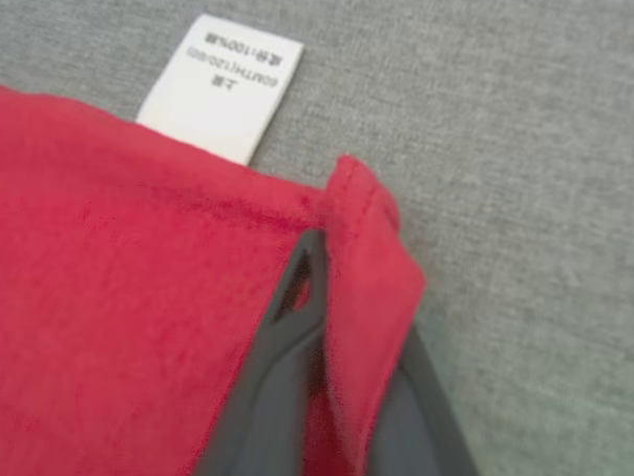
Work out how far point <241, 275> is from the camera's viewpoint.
9.8 cm
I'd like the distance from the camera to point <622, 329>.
8.8 cm
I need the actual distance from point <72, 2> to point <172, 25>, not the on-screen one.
3.0 cm
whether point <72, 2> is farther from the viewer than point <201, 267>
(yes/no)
yes
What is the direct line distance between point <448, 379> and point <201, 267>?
5.0 cm
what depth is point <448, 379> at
9.0 cm
